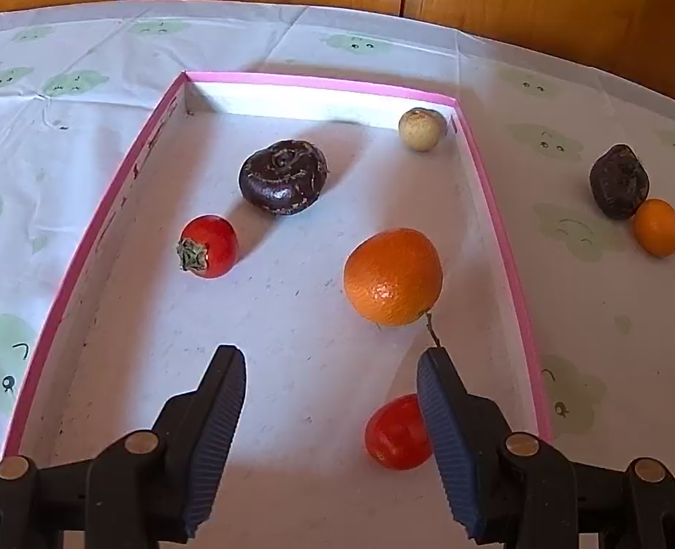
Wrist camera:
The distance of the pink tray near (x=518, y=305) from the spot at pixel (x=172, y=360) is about 5.7 inches.
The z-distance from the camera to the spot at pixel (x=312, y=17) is 16.0 inches.
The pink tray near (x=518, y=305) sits 7.0 inches from the camera.
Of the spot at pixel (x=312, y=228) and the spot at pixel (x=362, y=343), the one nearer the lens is the spot at pixel (x=362, y=343).
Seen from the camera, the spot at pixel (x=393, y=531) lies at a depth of 5.6 inches.
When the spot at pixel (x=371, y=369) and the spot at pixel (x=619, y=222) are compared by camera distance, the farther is the spot at pixel (x=619, y=222).
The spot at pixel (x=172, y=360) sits 6.9 inches from the camera.
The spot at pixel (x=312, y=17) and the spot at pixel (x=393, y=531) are 17.6 inches apart.
